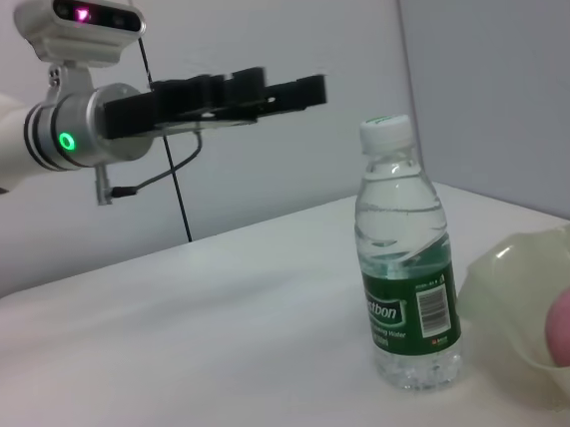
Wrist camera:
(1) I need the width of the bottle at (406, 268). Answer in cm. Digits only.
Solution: 5.9
